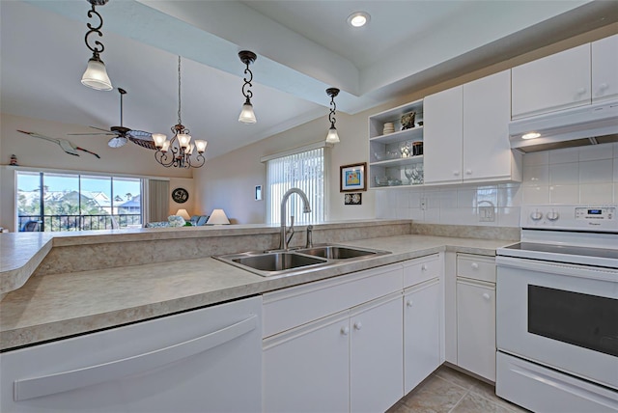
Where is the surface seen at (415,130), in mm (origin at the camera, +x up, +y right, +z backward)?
(652, 917, -2383)

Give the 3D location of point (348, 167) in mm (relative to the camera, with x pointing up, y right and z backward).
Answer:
(488, 488, -3457)

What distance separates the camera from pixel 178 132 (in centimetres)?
391

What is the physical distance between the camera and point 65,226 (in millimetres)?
6703

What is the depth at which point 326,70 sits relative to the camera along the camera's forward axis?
247 cm

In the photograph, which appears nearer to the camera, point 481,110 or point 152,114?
point 481,110

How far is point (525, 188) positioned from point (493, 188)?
0.72 ft

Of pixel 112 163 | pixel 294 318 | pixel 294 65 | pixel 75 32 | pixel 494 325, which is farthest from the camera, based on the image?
pixel 112 163

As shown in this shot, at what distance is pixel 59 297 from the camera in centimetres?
82

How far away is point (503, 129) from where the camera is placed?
6.06 ft

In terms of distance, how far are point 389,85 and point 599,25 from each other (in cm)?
135

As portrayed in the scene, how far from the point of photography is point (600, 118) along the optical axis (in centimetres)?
145

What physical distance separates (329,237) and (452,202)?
1.25 meters

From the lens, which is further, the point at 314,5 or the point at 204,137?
the point at 204,137

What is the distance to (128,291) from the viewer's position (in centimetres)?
87

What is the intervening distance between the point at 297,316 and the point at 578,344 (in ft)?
4.71

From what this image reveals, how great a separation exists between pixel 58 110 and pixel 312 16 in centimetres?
648

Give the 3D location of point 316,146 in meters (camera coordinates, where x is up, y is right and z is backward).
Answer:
(0.84, 0.10, -3.87)

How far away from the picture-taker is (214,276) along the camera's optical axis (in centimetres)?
107

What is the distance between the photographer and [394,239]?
2281 mm

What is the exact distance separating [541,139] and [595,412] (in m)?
1.46

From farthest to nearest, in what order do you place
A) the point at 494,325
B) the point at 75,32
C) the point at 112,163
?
1. the point at 112,163
2. the point at 75,32
3. the point at 494,325

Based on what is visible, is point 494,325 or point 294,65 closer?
point 494,325
